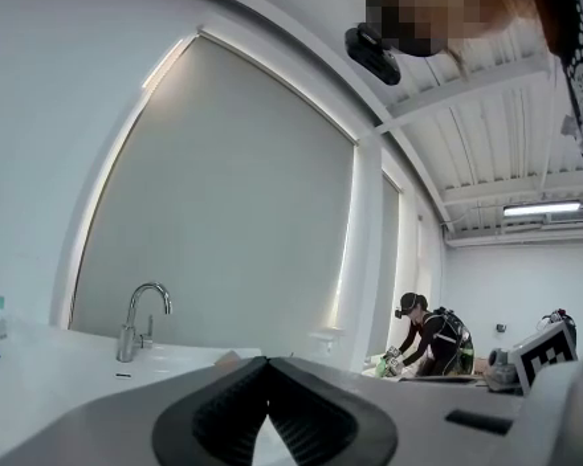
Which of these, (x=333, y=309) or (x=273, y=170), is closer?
(x=273, y=170)

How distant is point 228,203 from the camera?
0.963 meters

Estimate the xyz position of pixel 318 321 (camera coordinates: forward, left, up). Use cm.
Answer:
(129.8, -19.9, -60.3)

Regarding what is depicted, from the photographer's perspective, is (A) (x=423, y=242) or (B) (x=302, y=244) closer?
(B) (x=302, y=244)

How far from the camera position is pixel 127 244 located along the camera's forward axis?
638 millimetres

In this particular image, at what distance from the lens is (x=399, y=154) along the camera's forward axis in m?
2.209

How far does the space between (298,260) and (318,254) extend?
0.631 ft

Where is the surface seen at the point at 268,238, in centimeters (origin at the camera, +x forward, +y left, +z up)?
(109.4, 12.7, -3.1)

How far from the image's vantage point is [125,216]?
0.646 metres

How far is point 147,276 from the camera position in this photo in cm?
66.7

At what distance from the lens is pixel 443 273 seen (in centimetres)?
304.1

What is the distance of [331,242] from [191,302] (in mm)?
1046

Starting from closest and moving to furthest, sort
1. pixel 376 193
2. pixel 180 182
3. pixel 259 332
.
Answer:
pixel 180 182 < pixel 259 332 < pixel 376 193

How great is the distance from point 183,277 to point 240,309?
12.89 inches

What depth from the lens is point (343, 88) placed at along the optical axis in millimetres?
1611

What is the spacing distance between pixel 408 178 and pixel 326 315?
1.990m

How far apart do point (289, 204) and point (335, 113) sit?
1047mm

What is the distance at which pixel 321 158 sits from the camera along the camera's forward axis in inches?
59.59

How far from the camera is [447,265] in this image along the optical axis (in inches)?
122.98

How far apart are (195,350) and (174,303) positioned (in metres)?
0.244

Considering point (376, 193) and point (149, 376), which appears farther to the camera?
point (376, 193)

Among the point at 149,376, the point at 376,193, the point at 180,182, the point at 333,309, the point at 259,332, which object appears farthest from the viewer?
the point at 376,193

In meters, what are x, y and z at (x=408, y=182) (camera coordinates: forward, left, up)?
(2.351, -1.449, 0.655)
